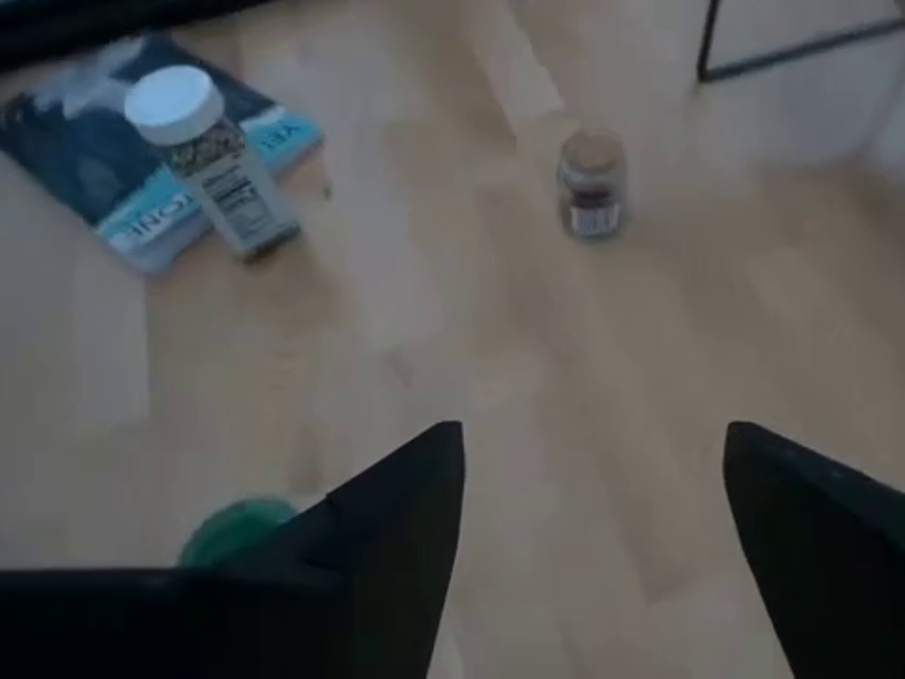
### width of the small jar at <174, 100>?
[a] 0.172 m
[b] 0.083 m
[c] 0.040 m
[c] 0.040 m

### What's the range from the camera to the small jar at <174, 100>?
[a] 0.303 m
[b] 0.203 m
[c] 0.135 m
[a] 0.303 m

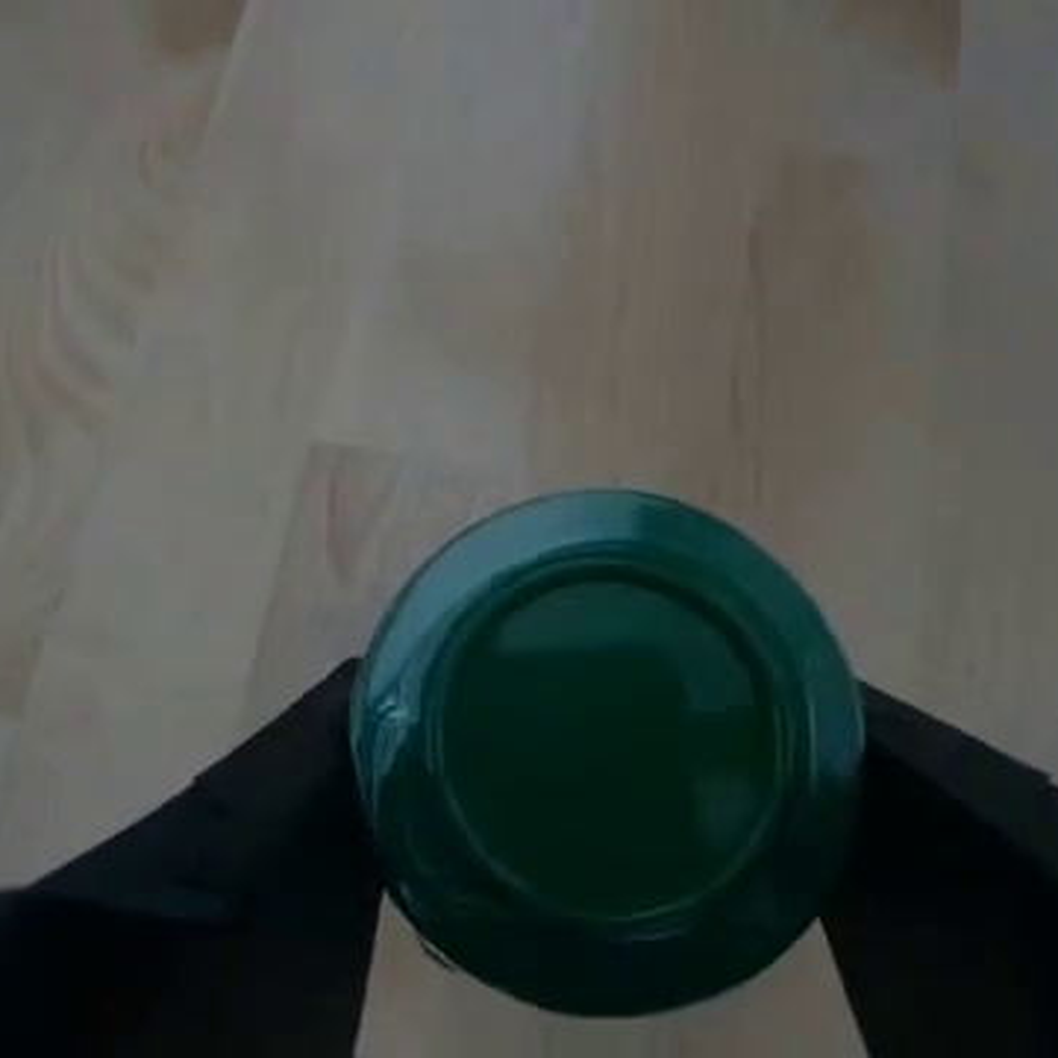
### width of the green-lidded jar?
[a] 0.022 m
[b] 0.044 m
[b] 0.044 m

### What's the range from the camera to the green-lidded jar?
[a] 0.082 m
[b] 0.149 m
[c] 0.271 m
[a] 0.082 m

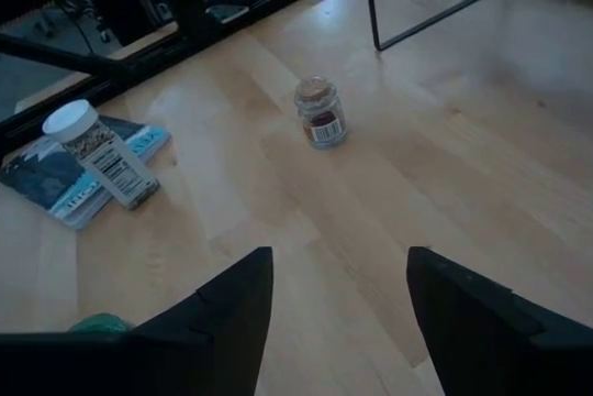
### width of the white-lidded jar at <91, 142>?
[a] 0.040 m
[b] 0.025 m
[a] 0.040 m

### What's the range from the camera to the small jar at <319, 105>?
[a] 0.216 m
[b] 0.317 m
[b] 0.317 m

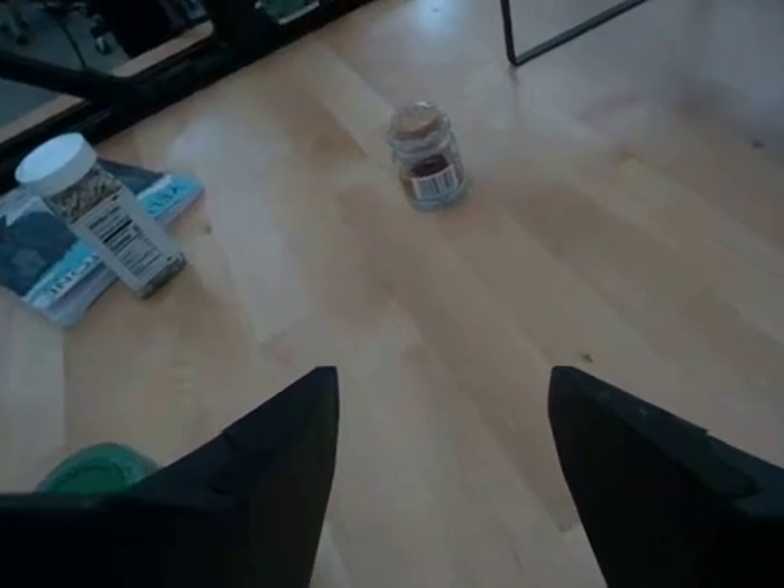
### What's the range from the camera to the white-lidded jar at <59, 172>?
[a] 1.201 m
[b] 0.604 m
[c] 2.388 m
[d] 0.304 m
[d] 0.304 m

